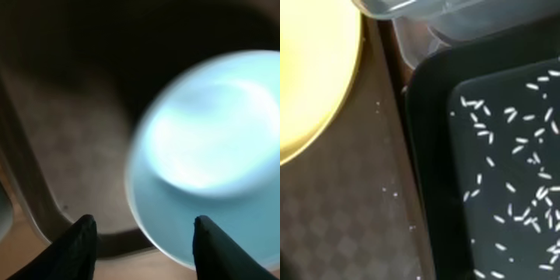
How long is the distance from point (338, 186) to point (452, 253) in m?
0.088

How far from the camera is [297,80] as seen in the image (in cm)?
32.9

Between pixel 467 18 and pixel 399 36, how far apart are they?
0.186 feet

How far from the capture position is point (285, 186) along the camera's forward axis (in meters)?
0.330

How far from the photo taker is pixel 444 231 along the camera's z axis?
277 mm

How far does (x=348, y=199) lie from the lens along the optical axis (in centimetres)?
31.3

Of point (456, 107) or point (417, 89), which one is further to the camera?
point (456, 107)

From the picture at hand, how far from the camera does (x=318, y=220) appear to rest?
319 mm

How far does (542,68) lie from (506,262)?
0.357ft

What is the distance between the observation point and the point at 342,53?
1.033 feet

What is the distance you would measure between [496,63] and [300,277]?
188 mm

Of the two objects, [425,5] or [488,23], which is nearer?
[425,5]

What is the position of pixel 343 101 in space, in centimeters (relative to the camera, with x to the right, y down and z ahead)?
(-4.9, -2.4, 31.0)

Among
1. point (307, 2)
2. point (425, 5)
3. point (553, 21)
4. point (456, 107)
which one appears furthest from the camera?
point (307, 2)

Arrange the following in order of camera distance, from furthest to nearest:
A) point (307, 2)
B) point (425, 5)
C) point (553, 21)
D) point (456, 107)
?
point (307, 2)
point (456, 107)
point (553, 21)
point (425, 5)

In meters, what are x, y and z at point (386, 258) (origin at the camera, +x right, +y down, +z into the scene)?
(-0.022, 0.074, 0.301)

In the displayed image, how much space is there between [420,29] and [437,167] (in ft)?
0.278

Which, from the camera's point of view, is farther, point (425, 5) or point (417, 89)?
point (417, 89)

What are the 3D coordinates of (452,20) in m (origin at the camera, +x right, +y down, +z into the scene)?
(0.016, -0.063, 0.266)

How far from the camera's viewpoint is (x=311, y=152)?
32.4cm

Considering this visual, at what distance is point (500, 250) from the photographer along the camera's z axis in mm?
277

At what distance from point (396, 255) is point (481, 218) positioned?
5.8 centimetres

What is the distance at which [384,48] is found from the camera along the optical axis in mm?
308
